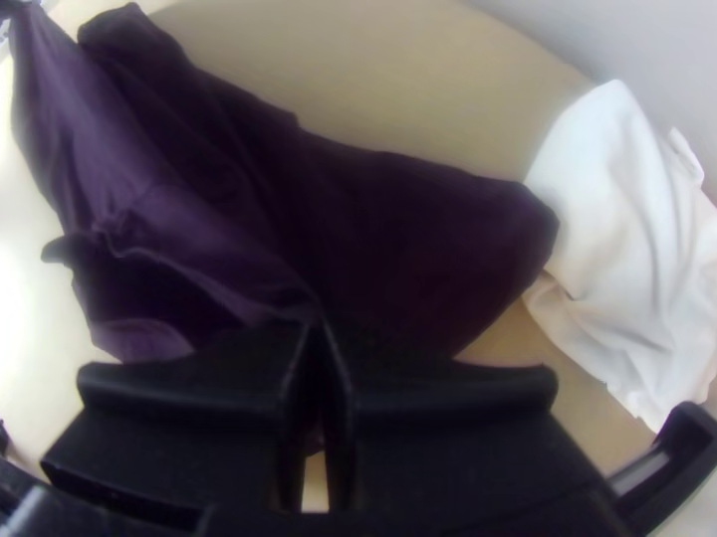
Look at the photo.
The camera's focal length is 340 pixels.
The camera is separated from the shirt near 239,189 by 197 millimeters.
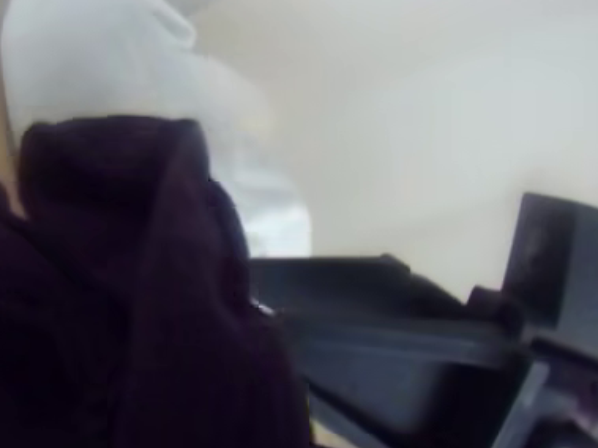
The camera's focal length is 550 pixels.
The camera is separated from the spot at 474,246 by 1650 millimeters.
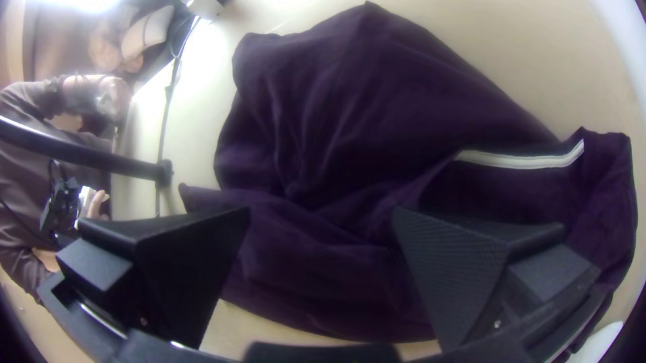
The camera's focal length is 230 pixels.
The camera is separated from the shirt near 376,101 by 142 millimeters.
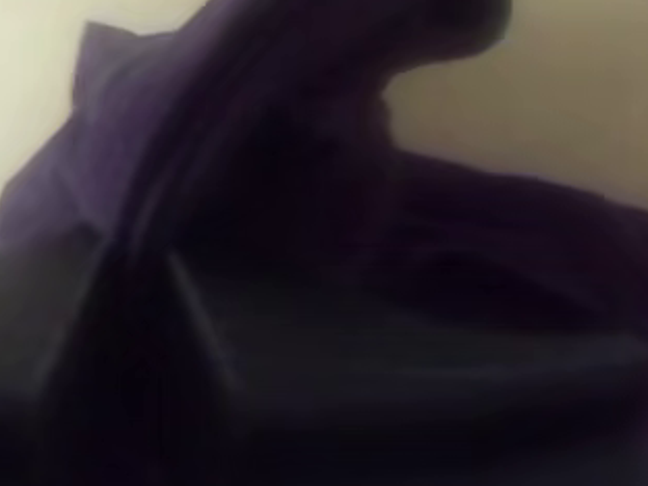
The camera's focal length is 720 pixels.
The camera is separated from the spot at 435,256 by 242 millimeters.
